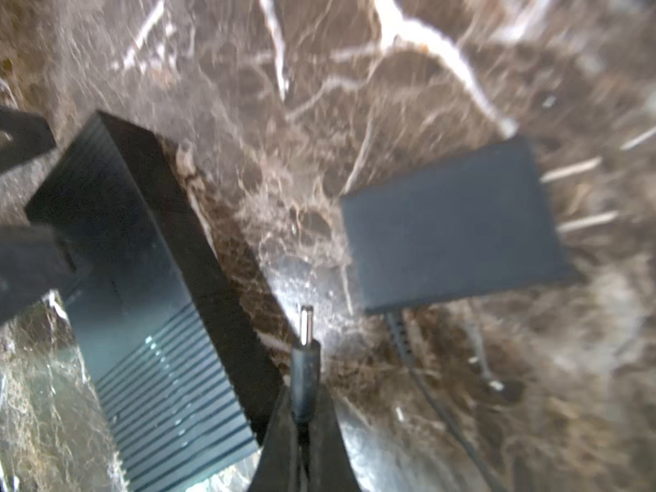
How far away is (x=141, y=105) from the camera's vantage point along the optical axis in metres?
0.136

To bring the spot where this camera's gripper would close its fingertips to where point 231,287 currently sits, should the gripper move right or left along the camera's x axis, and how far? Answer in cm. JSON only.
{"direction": "left", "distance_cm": 3.3}

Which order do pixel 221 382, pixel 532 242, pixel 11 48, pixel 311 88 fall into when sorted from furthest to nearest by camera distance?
pixel 11 48
pixel 311 88
pixel 221 382
pixel 532 242

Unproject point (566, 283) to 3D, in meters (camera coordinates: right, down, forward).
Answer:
(0.070, 0.011, 0.089)

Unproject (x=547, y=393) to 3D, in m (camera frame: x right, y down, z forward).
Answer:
(0.066, 0.042, 0.090)

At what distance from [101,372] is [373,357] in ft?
0.362

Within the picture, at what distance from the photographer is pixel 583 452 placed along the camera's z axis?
87mm

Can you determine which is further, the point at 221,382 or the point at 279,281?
the point at 279,281

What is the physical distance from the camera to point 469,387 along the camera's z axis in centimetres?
9.5

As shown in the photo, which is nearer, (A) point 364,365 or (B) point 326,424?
(B) point 326,424

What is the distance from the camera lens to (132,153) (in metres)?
0.110

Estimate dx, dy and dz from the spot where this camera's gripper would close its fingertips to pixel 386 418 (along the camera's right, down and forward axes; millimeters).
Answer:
(30, 8, 7)

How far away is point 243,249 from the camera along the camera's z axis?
0.118 meters

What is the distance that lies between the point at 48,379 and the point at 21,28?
218mm

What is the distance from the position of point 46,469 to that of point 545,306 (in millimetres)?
270

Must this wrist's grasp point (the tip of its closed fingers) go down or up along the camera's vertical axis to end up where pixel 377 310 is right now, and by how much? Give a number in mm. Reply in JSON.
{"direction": "up", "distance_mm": 33}

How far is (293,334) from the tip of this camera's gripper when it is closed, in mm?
24

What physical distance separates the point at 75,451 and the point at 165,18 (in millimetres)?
228

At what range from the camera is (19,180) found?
16.5cm

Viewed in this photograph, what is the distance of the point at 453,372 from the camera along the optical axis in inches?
3.79

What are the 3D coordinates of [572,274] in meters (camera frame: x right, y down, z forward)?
(0.072, 0.008, 0.088)

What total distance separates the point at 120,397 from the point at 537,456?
0.146m

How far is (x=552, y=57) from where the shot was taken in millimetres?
91

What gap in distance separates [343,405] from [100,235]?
0.117m

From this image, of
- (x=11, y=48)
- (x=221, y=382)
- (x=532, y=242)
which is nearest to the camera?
(x=532, y=242)

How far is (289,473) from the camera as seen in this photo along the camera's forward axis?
0.061 metres

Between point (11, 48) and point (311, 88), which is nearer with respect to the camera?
point (311, 88)
